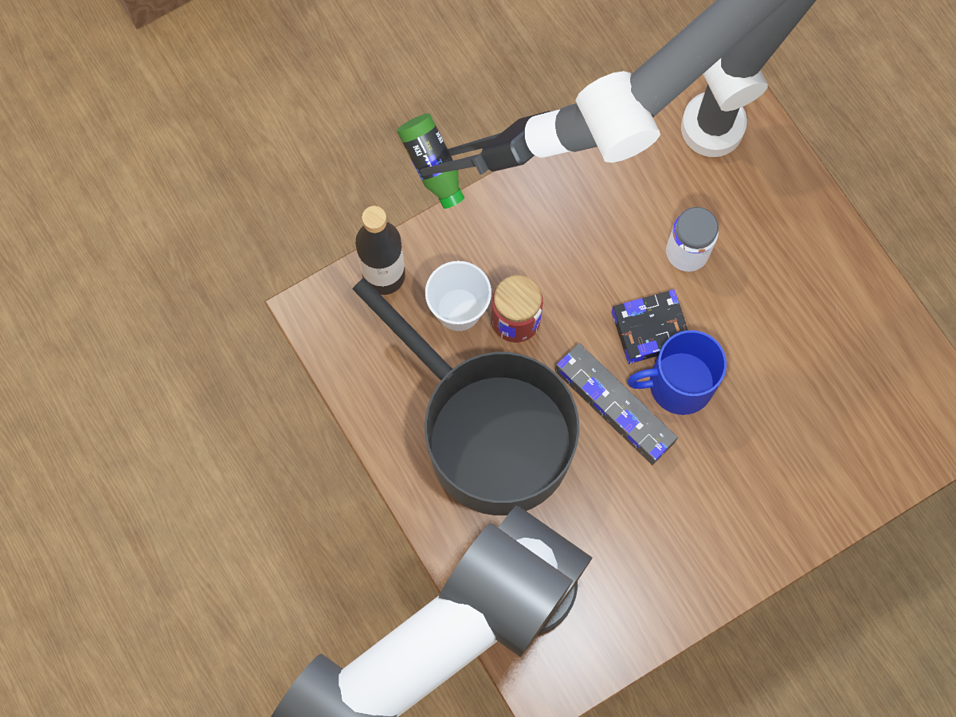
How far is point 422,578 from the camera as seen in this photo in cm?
290.3

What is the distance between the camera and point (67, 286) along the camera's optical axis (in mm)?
3046

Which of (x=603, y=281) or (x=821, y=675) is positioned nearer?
(x=603, y=281)

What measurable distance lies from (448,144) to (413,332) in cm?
111.4

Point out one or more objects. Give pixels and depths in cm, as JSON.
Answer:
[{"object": "box", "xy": [616, 404], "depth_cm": 214.7}, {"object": "jar", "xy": [692, 239], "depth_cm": 213.5}]

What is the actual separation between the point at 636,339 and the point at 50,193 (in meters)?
1.420

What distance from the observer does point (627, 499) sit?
2151 mm

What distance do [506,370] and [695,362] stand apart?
264 millimetres

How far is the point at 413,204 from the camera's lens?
3.092 m

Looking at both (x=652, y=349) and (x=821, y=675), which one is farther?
(x=821, y=675)

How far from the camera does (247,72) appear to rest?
10.379ft

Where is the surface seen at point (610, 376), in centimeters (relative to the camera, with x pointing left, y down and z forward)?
(-17.9, 2.4, 215.7)

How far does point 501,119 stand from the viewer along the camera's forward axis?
10.298ft

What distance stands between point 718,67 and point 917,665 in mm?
1302

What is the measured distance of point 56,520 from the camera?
9.607ft

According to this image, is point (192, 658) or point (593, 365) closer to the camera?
point (593, 365)

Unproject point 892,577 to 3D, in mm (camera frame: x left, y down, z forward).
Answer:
(-754, 399, 2906)

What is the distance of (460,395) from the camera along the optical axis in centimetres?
218.4
